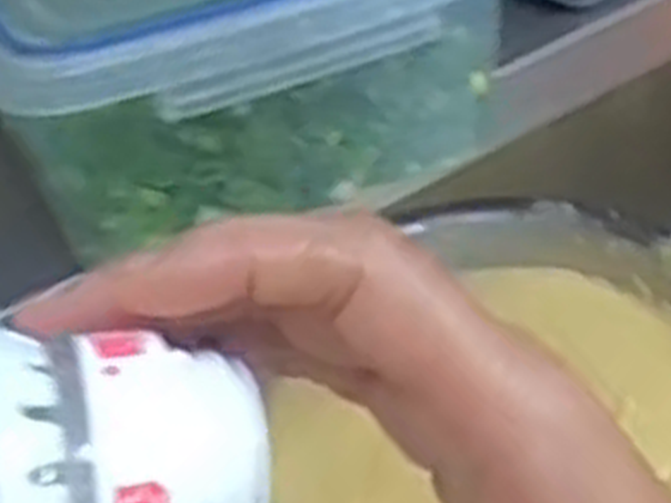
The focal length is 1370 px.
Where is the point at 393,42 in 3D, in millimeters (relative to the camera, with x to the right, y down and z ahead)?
(21, -75, 490)

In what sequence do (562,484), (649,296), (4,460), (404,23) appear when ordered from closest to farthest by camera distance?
(4,460), (562,484), (404,23), (649,296)

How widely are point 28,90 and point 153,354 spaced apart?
240mm

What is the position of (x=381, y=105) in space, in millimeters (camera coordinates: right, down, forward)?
(18, -56, 523)

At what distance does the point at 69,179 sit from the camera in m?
0.500

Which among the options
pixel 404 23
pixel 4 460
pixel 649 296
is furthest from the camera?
pixel 649 296

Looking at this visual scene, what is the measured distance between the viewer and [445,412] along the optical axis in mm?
240

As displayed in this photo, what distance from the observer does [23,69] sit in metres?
0.453

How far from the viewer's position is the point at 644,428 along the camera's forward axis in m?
0.755

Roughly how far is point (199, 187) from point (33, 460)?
28.9 centimetres

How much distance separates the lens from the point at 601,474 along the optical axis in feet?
0.803

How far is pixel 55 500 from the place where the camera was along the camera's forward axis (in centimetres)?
21.7

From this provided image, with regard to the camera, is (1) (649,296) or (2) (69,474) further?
(1) (649,296)

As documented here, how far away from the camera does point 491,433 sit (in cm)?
23.9

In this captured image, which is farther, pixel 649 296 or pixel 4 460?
pixel 649 296

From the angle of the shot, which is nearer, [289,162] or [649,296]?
[289,162]

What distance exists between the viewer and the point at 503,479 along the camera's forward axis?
0.239 m

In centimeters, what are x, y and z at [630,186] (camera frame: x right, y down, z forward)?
(24.0, -5.3, 109.5)

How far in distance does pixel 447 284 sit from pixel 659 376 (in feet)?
1.826

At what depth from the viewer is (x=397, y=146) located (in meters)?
0.534

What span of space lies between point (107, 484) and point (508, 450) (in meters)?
0.069

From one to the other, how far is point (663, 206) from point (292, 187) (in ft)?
2.095

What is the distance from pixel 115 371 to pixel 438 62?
319 mm
